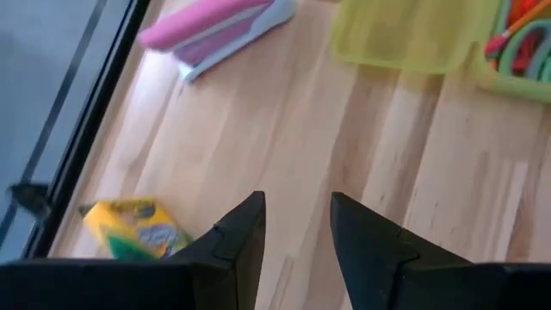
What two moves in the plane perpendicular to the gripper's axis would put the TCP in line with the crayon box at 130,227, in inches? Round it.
Move 6 inches to the left and 4 inches down.
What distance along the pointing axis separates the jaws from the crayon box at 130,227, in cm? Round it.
14 centimetres along the approach axis.
